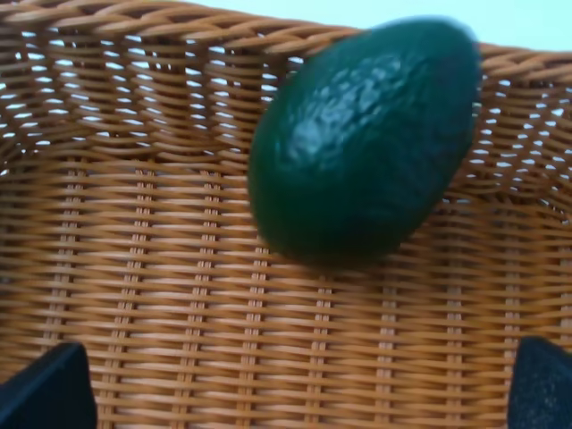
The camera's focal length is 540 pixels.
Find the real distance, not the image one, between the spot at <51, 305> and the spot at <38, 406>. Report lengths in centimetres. approximately 12.7 centimetres
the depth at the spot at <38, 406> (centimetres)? approximately 9.4 centimetres
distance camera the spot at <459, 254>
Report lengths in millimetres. approximately 225 millimetres
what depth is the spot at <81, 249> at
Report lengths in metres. approximately 0.217 metres
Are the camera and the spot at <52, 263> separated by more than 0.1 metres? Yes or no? yes
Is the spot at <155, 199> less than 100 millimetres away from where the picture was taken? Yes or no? no
